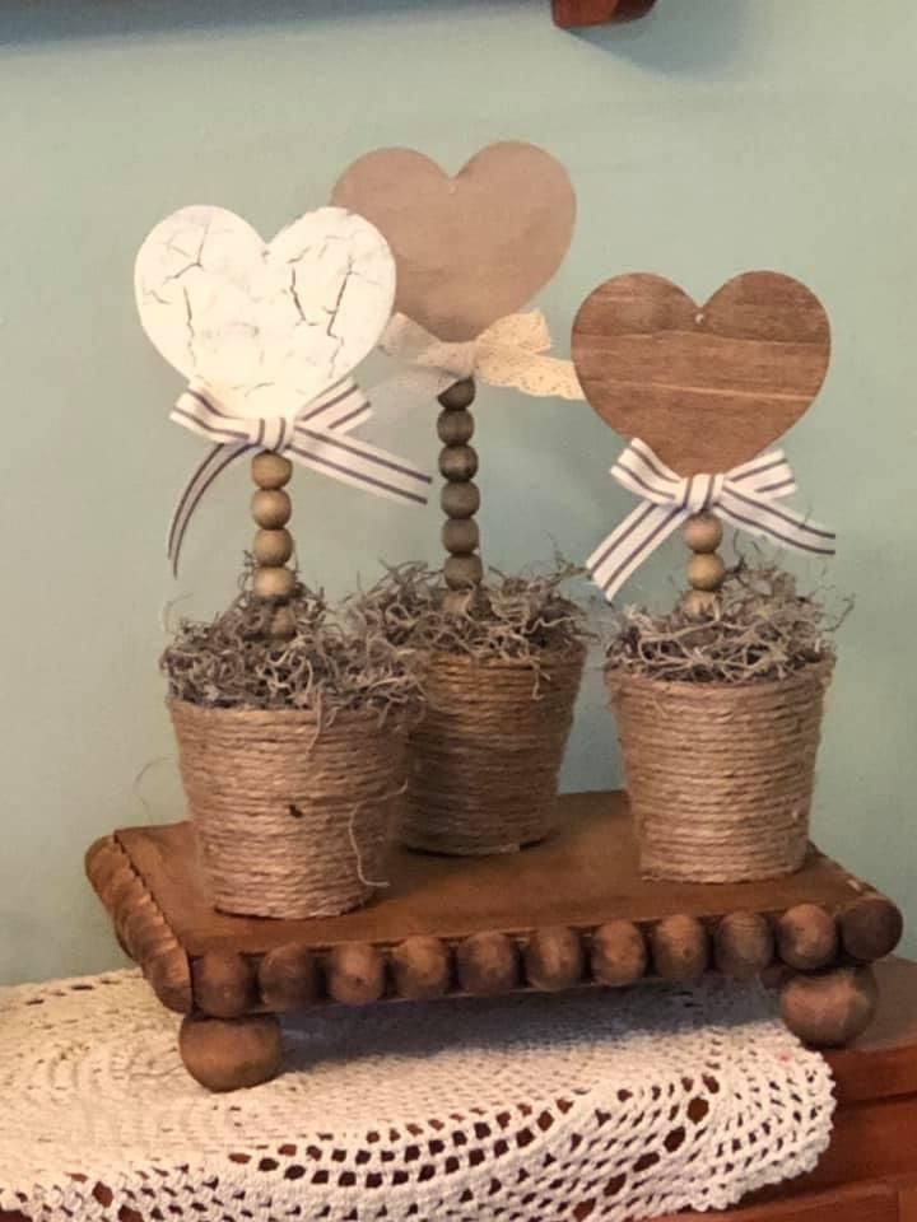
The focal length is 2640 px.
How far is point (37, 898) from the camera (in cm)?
112.3
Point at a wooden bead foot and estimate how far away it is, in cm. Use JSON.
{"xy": [231, 1050], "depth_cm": 94.6}
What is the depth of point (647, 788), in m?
1.013
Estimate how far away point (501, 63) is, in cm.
115.5
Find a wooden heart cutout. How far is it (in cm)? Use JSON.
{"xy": [702, 363], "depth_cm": 99.8}
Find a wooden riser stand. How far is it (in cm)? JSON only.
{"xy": [488, 933], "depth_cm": 95.9}
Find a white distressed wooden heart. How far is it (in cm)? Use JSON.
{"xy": [264, 303], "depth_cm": 97.4}
